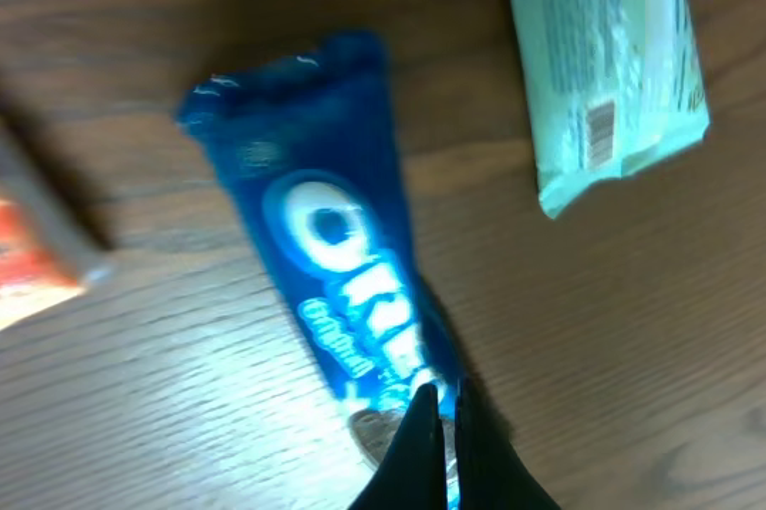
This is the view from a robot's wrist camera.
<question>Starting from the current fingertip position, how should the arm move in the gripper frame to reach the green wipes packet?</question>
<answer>right by 2.6 in, up by 1.9 in and forward by 4.0 in</answer>
